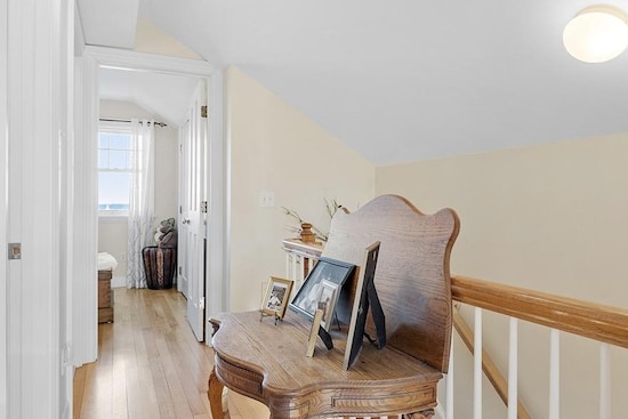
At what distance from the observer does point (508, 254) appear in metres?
2.53

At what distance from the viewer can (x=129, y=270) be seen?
612cm

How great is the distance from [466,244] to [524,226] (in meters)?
0.45

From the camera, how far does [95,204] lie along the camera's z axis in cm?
329

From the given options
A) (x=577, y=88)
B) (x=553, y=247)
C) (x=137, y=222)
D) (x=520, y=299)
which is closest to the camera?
(x=520, y=299)

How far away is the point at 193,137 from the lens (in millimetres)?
4313

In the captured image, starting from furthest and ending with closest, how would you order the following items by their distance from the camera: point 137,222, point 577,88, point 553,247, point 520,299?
point 137,222 > point 553,247 > point 577,88 > point 520,299

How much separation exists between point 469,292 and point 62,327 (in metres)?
1.79

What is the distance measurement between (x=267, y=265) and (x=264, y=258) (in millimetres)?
56

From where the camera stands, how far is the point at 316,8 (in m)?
2.41

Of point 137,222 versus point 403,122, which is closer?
point 403,122

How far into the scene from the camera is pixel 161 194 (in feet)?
21.2

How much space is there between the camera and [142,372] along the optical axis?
3.06m

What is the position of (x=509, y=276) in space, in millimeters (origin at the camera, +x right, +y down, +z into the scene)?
(1080, 371, 2524)

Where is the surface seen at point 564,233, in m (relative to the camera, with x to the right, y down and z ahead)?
(1.23, 0.12, 2.23)

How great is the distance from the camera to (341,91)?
2979 mm

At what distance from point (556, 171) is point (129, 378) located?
2787 millimetres

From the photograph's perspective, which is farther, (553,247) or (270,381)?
(553,247)

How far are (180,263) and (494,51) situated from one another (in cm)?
457

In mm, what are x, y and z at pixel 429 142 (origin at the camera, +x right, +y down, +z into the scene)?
(743, -432, 2926)

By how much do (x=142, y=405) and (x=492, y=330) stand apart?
2.03 meters

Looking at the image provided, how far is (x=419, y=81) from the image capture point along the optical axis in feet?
8.06
